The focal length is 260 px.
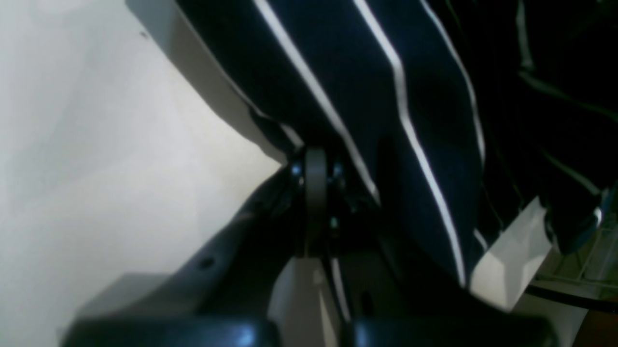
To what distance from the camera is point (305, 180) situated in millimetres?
101

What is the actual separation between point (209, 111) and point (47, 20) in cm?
5.4

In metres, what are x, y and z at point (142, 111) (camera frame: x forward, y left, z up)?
(0.090, 0.059, 0.023)

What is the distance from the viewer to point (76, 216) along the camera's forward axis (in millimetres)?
82

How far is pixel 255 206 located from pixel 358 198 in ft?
0.111

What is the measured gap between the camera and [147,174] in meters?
0.089

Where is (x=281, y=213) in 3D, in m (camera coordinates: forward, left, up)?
(0.085, 0.011, -0.012)

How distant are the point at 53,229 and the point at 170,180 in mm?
36

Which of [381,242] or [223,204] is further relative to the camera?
[223,204]

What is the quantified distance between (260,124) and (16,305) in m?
0.095

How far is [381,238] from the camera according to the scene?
7.1 cm

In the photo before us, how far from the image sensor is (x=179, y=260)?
3.67 inches

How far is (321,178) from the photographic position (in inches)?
3.95

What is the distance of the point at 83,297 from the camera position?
82 mm

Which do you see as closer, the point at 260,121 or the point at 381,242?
the point at 381,242

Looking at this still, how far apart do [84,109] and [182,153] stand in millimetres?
32

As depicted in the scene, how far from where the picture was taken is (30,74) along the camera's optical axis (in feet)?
0.257

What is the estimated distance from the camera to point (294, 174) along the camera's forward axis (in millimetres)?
99

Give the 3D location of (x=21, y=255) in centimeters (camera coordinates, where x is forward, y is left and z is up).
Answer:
(7.7, 8.8, -2.4)

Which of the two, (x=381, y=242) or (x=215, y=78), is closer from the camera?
(x=381, y=242)
